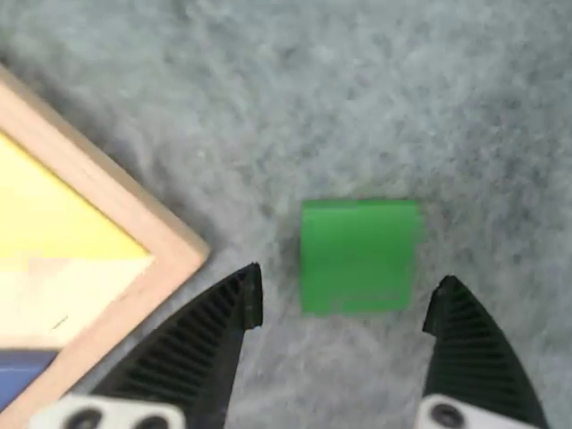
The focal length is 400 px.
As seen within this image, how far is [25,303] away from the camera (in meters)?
0.131

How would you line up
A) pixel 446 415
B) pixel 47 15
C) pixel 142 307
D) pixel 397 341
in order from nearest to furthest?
pixel 446 415 < pixel 47 15 < pixel 142 307 < pixel 397 341

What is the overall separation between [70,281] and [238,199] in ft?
0.195

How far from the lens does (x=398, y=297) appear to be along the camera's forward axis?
0.136 metres

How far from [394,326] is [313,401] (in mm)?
43

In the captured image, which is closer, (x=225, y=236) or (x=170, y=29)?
(x=170, y=29)

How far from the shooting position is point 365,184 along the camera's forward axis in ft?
0.427

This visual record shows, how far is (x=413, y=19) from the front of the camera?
115 mm

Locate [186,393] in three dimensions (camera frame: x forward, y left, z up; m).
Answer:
(0.080, 0.019, -0.036)

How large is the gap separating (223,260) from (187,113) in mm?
48

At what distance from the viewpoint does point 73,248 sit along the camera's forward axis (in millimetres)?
123

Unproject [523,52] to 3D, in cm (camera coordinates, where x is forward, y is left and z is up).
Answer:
(12.2, -7.3, 4.7)

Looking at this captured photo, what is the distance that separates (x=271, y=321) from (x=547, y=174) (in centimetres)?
10.5

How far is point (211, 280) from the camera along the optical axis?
5.37 inches

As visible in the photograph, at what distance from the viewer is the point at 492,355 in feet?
0.295

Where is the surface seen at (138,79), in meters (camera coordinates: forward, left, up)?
(0.115, 0.041, 0.037)

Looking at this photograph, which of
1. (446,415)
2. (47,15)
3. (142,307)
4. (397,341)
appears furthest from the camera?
(397,341)

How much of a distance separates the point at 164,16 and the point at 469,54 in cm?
8.8

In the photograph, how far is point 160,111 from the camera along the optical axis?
11.8 cm

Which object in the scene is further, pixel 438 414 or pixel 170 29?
pixel 170 29

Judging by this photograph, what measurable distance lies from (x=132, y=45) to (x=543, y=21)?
0.393 ft

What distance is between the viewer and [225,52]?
0.114 m

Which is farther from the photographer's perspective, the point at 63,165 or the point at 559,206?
the point at 559,206
